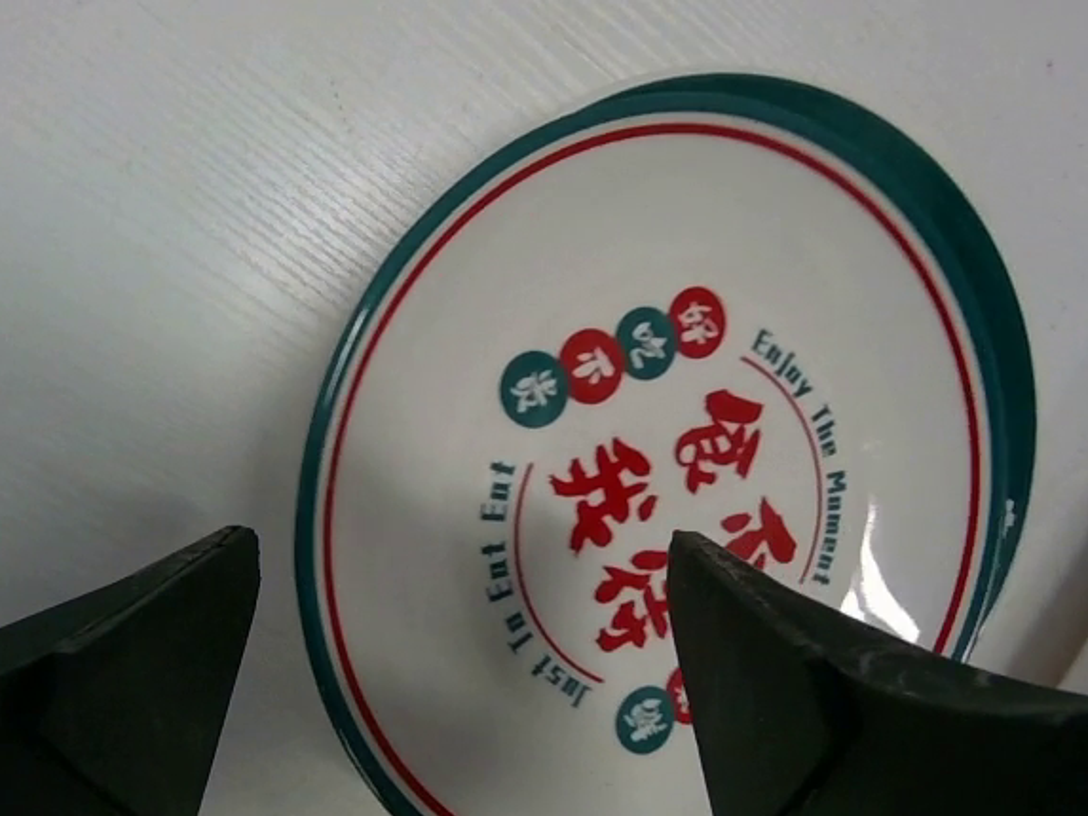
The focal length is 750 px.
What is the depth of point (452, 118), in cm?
19.1
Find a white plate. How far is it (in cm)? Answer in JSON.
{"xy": [716, 302], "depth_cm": 19.7}
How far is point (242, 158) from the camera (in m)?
0.18
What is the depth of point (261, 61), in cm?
17.8
